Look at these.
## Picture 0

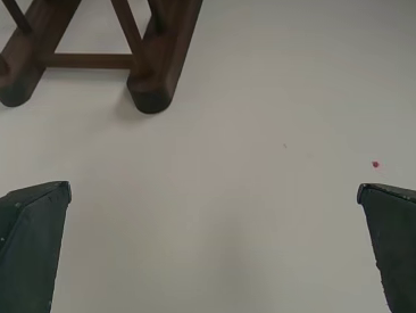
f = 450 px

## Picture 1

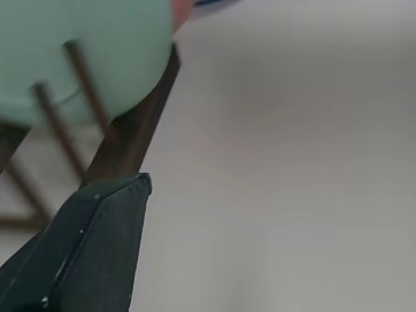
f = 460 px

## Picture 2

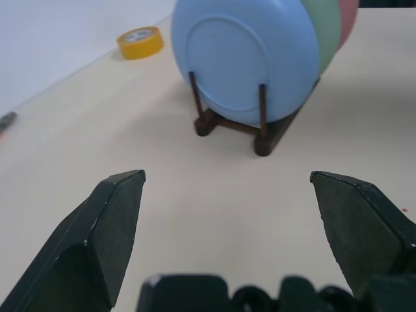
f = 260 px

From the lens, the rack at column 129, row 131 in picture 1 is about 0.29 m away.
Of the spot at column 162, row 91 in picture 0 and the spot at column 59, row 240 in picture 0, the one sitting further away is the spot at column 162, row 91 in picture 0.
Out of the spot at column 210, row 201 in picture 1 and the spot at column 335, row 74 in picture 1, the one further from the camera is the spot at column 335, row 74 in picture 1.
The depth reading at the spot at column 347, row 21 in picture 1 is 0.37 m.
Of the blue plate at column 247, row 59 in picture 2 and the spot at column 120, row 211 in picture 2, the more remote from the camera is the blue plate at column 247, row 59 in picture 2.
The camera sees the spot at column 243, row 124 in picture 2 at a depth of 0.34 m.
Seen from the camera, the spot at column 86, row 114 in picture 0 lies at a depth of 0.25 m.
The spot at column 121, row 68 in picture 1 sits 0.25 m from the camera.
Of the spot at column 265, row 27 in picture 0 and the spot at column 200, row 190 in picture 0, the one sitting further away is the spot at column 265, row 27 in picture 0.
